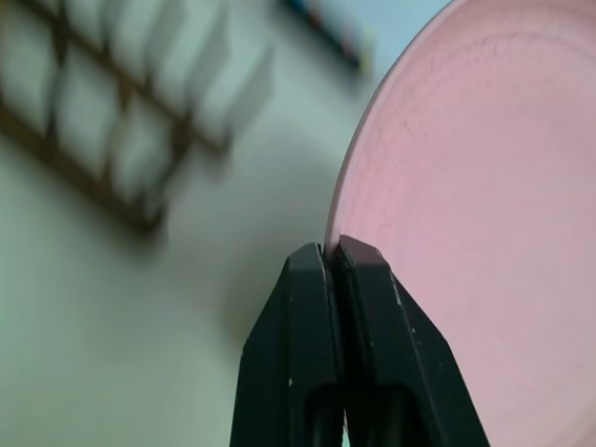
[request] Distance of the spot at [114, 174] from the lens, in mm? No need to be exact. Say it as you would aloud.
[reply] Two hundred fifty-two millimetres.
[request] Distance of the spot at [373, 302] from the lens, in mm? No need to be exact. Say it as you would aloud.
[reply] Seventy millimetres.
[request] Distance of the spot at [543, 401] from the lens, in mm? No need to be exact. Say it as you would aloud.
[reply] One hundred forty-six millimetres.
